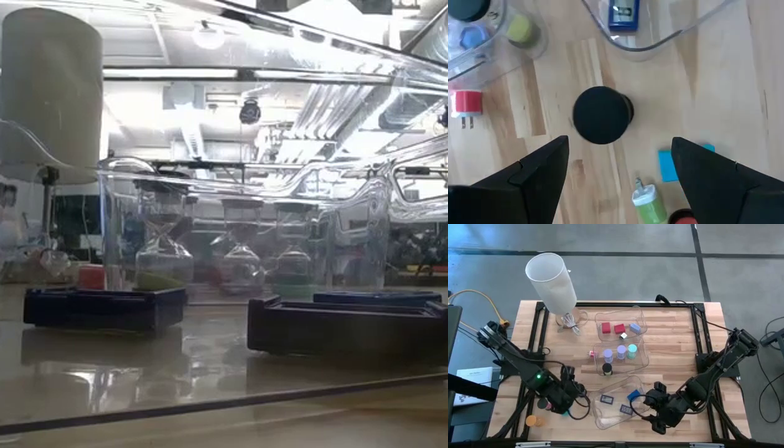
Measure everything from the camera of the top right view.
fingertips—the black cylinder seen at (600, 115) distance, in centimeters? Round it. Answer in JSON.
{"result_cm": 5}

